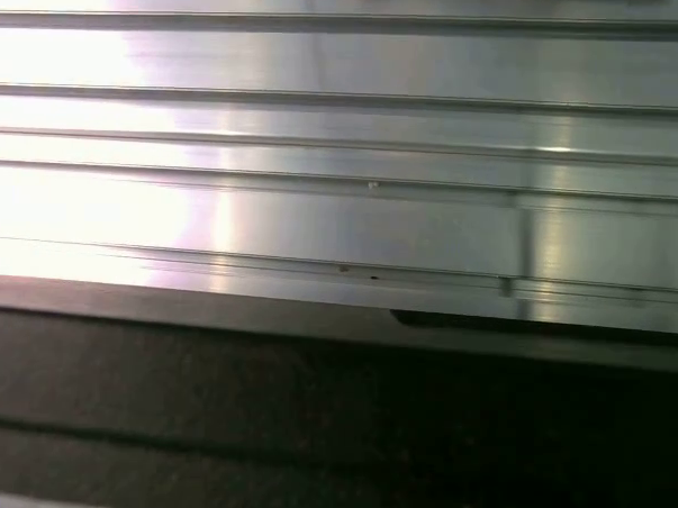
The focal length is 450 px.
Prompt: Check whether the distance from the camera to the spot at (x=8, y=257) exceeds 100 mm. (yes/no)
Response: yes

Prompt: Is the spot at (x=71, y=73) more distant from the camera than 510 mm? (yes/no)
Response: no

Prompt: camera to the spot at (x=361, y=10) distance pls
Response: 214 mm

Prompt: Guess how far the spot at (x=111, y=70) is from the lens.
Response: 228 mm

